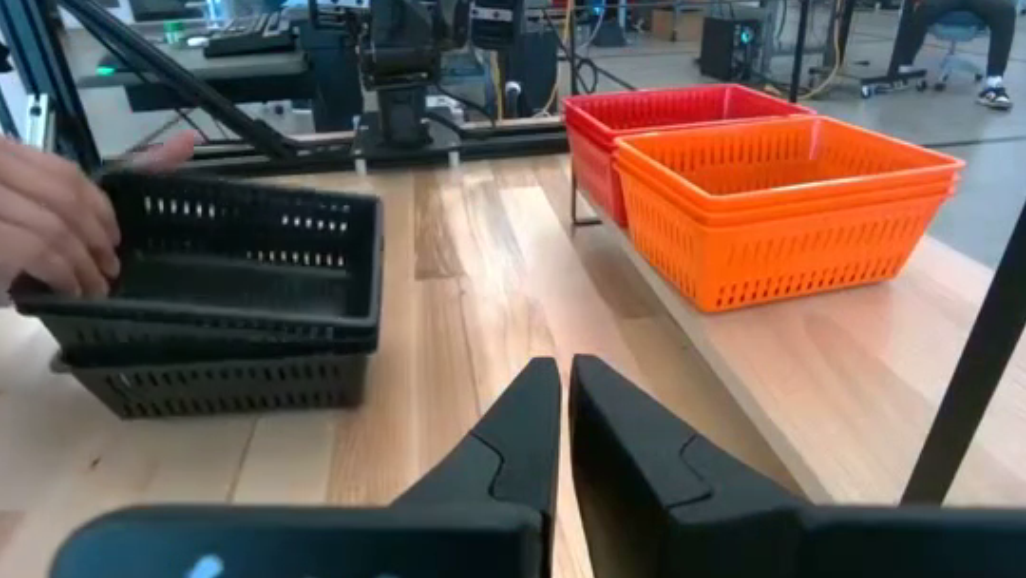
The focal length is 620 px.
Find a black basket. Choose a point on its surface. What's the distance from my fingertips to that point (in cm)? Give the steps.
Where the fingertips would meet: pixel (563, 381), depth ~ 10.9 cm
Black basket: pixel (200, 388), depth ~ 32.8 cm
Forward = object depth - fingertip depth = 32.8 - 10.9 = 21.9 cm
Right of the fingertips ~ -17.4 cm
Down from the fingertips ~ 4.2 cm
Distance = sqrt(forward**2 + right**2 + down**2) = sqrt(21.9**2 + (-17.4)**2 + 4.2**2) = 28.3 cm
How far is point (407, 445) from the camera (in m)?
0.33
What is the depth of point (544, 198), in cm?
66.2
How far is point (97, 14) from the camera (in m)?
0.67
